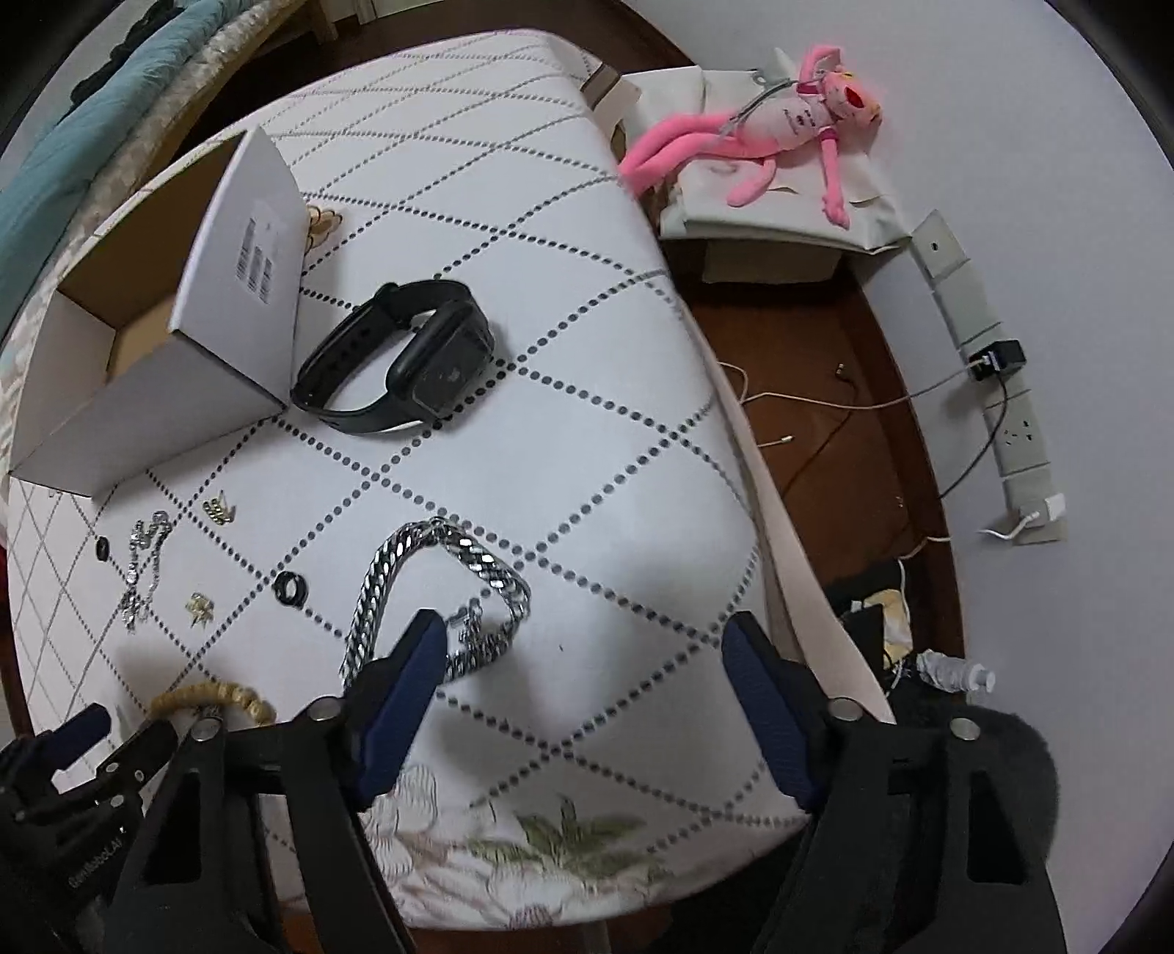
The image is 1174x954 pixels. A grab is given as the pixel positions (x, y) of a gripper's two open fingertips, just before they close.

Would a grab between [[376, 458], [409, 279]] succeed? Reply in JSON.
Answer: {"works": true}

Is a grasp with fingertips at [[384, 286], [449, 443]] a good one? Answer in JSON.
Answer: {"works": true}

